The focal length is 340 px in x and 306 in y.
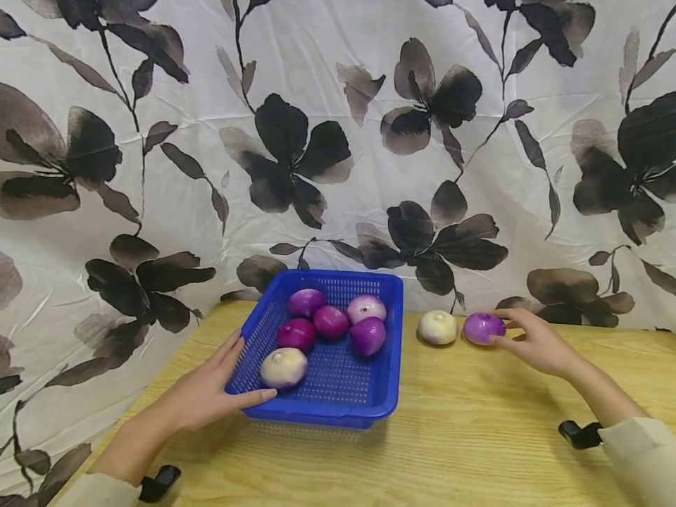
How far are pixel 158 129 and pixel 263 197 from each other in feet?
0.70

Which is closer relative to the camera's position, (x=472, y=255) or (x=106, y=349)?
(x=106, y=349)

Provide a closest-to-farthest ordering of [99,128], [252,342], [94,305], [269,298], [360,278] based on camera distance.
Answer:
[99,128], [94,305], [252,342], [269,298], [360,278]

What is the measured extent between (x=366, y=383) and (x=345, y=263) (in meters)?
0.27

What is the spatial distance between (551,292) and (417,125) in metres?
0.46

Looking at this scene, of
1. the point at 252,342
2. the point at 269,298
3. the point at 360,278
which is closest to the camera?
the point at 252,342

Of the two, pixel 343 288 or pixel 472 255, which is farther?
pixel 343 288

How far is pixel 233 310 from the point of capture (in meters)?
0.83

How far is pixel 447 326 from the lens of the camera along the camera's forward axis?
63.9 centimetres

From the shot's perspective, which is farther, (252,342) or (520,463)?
(252,342)

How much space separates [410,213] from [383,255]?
12.0 cm

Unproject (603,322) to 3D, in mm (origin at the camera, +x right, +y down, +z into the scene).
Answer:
(552, 160, 672)

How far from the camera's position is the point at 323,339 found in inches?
26.44

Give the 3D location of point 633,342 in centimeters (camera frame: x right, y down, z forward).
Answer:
(58.6, 19.6, 63.7)

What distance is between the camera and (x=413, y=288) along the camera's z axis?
2.409 ft

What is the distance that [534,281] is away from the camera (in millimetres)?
647

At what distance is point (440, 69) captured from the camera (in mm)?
462

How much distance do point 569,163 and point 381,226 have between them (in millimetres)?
338

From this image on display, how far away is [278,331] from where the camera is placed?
26.55 inches

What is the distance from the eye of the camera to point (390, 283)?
70.4 cm

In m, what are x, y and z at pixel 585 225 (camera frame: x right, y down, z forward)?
(0.440, -0.056, 0.576)

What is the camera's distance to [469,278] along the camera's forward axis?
68.3cm

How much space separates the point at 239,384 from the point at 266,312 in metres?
0.15
